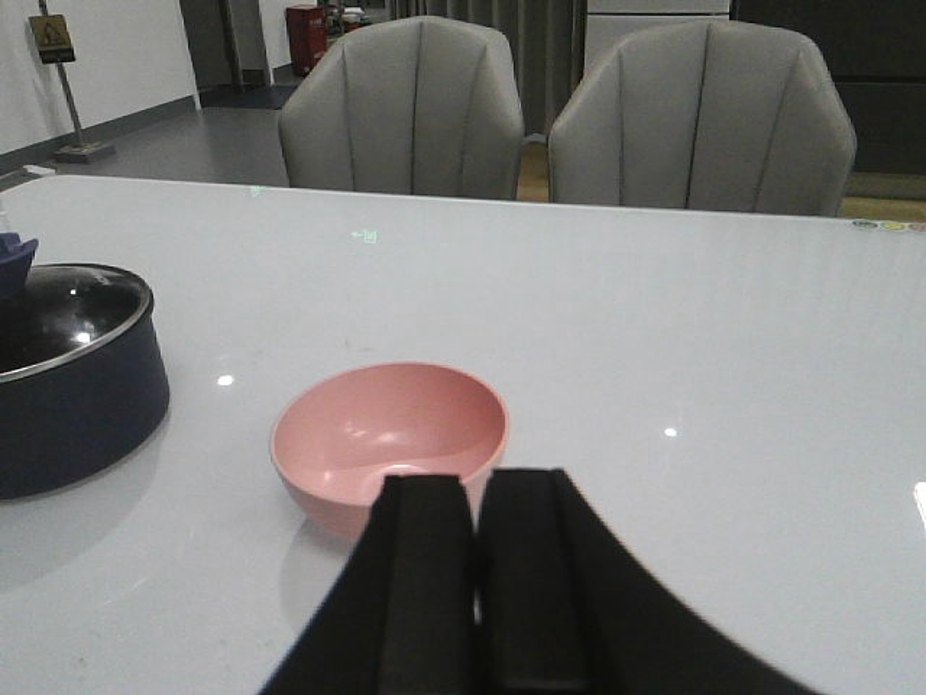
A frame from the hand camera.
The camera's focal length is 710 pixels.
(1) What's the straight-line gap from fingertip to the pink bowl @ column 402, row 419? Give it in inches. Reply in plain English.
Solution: approx 13.6 inches
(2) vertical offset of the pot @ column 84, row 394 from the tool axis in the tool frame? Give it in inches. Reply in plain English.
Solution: In the gripper's own frame, the vertical correction needed to align with the pot @ column 84, row 394 is 4.7 inches down.
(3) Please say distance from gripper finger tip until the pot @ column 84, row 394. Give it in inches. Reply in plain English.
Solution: Around 15.6 inches to the pot @ column 84, row 394.
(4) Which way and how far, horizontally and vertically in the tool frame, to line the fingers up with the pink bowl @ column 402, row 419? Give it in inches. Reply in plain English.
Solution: It's 1.6 inches left and 5.6 inches down in the gripper's frame.
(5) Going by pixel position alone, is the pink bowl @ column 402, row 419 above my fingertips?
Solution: Yes.
